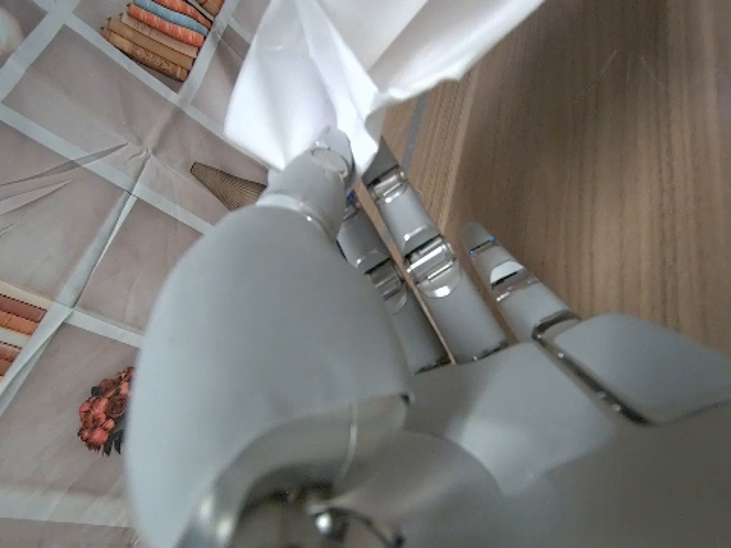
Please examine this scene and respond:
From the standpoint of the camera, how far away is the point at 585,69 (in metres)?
0.25

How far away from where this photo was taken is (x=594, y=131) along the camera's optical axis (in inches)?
8.96

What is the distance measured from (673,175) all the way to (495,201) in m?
0.11

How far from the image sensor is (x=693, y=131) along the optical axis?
0.594 feet

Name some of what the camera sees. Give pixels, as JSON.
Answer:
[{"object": "thin white sheet", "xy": [351, 69]}]

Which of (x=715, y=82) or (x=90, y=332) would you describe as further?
(x=90, y=332)

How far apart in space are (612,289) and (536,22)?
267 millimetres

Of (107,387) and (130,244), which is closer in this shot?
(107,387)

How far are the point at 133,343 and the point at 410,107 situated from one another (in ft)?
1.53

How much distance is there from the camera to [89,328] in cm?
42.7

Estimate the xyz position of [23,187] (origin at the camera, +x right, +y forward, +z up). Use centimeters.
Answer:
(-40.3, 41.0, 9.3)

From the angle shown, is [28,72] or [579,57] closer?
[579,57]

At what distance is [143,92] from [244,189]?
0.590 feet

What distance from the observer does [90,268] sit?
0.44 meters

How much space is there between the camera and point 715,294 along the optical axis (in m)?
0.15

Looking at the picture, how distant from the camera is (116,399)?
432mm

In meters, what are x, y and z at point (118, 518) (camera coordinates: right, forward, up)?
(-0.303, 0.415, -0.276)

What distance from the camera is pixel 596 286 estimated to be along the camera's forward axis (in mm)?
188
